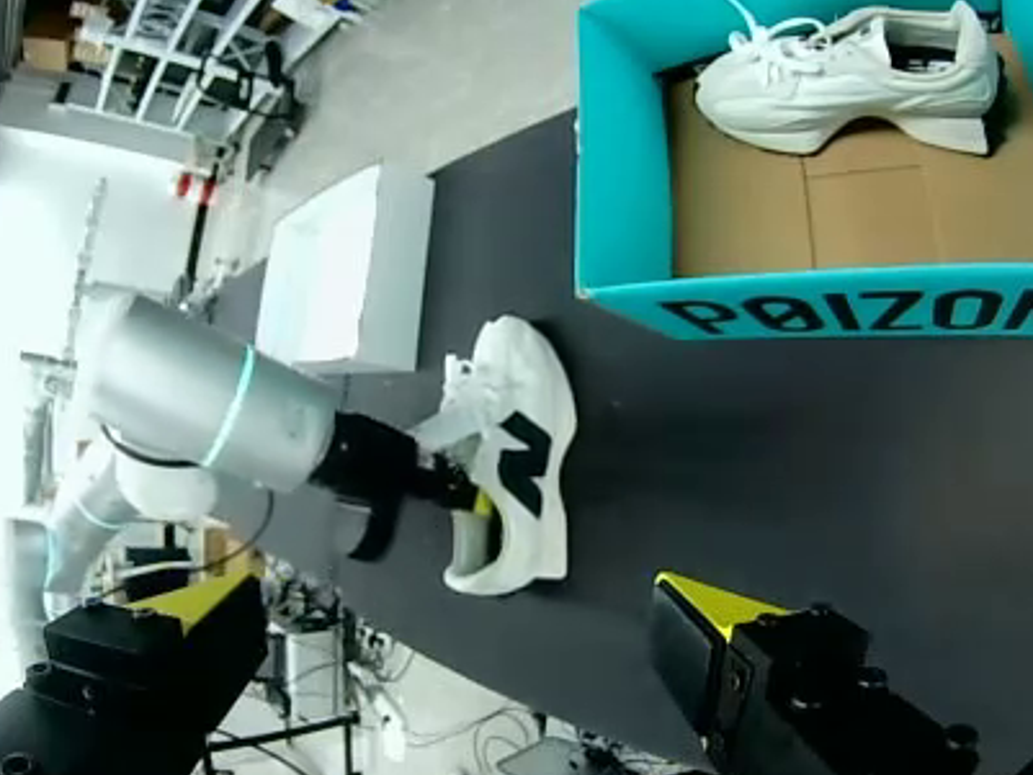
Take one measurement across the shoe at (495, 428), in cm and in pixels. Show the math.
Actual size ~ 25.7 cm
Edges: (476, 341), (530, 580)
Size in the image = sqrt((530 - 476)**2 + (580 - 341)**2) = 245 px
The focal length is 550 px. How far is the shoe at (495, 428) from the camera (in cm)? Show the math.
Depth = focal length * actual size / size in the image = 550 * 25.7 / 245 = 57.7 cm
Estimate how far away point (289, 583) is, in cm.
238.2
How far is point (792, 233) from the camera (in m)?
0.389
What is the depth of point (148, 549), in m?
3.889
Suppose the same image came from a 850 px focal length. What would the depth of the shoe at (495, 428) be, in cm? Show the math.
Depth = focal length * actual size / size in the image = 850 * 25.7 / 245 = 89.2 cm
